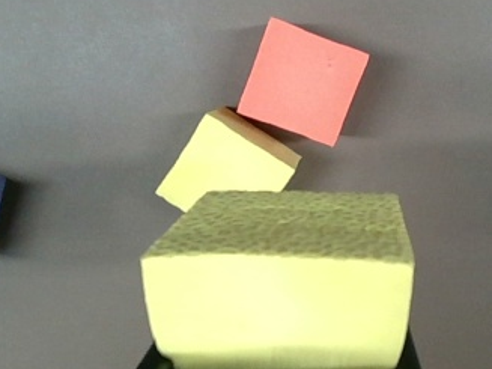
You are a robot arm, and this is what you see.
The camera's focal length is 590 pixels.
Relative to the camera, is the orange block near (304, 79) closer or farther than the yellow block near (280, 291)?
farther
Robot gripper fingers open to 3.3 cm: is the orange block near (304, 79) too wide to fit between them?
Yes
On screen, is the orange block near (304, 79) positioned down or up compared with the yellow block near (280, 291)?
up
